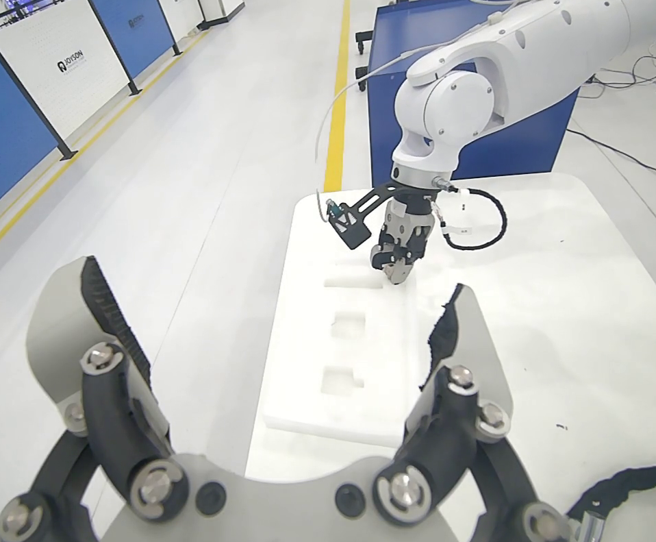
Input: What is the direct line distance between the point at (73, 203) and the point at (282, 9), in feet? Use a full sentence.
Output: A string stretched from the point at (73, 203) to the point at (282, 9) would measure 15.1ft.
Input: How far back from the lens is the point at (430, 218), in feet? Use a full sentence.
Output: The distance between the lens and the point at (430, 218) is 1.5ft.
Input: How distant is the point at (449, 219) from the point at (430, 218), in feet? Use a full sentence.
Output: Between the point at (430, 218) and the point at (449, 219), the distance is 0.8ft.
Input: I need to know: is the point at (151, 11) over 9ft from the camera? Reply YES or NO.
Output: YES
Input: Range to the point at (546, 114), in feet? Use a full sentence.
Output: As far as I can tell, the point at (546, 114) is 2.3ft from the camera.
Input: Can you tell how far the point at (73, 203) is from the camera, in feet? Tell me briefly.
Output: From the lens, the point at (73, 203) is about 7.0ft away.
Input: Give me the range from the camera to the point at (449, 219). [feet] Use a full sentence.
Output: The point at (449, 219) has a depth from the camera of 2.2ft.
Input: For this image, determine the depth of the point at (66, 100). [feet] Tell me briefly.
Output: The point at (66, 100) appears at a camera distance of 9.0ft.
